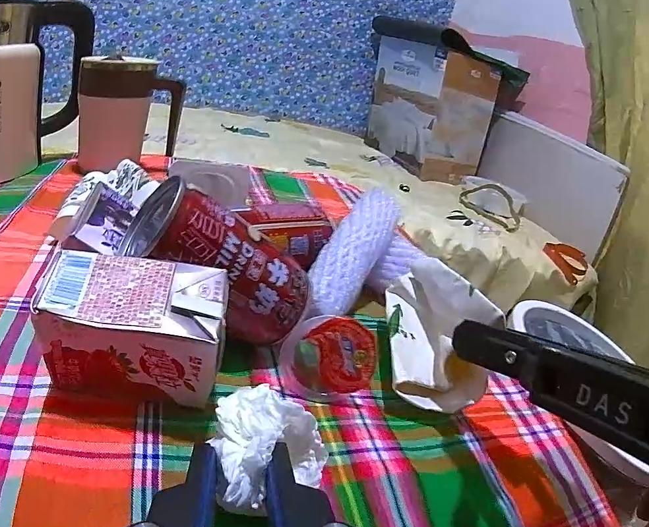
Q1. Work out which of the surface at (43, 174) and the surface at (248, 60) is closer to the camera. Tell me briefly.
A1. The surface at (43, 174), I think.

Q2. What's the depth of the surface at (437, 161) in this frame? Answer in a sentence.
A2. The depth is 55.1 inches.

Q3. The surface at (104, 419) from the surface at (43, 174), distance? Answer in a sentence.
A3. It comes to 13.9 inches.

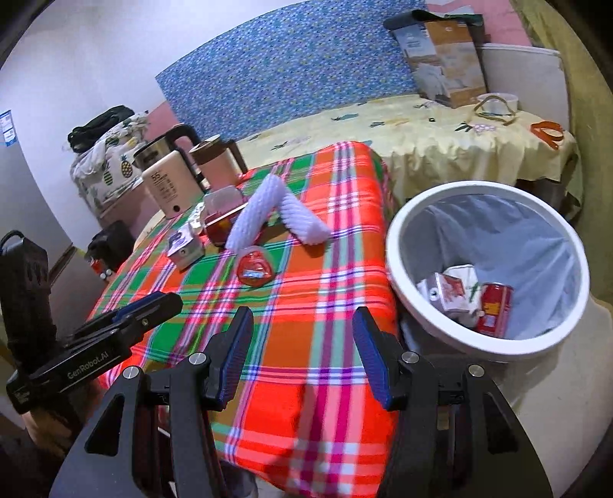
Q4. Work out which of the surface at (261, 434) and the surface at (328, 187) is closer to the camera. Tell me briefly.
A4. The surface at (261, 434), I think.

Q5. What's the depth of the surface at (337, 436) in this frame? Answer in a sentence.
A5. The depth is 4.6 inches.

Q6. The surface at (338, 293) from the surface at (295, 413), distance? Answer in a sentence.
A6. It comes to 4.3 inches.

